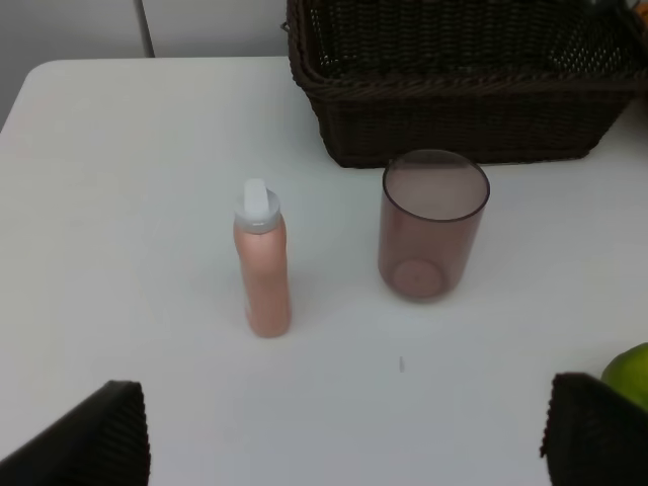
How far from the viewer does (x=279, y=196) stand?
53.3 centimetres

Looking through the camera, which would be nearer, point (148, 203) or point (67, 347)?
point (67, 347)

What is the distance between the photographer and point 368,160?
0.545 metres

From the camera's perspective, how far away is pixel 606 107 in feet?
1.624

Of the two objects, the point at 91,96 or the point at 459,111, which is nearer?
the point at 459,111

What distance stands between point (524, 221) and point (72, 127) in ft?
1.394

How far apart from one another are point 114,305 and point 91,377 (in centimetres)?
5.9

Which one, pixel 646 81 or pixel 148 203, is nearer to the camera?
pixel 646 81

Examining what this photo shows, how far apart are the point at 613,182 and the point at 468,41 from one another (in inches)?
8.08

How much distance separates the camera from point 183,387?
41.5 centimetres

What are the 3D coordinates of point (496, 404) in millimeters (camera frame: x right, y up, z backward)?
(114, -108, -407)

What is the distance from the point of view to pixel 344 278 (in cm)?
47.5

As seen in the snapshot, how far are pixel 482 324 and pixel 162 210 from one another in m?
0.276

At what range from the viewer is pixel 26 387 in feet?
1.362

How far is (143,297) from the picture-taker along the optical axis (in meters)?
0.464

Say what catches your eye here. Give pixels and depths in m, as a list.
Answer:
- cup (432, 224): 0.382 m
- pink bottle (263, 261): 0.380 m
- green fruit (630, 370): 0.365 m

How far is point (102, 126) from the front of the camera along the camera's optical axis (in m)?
0.594

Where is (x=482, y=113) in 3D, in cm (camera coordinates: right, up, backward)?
(12.8, 10.1, -49.5)
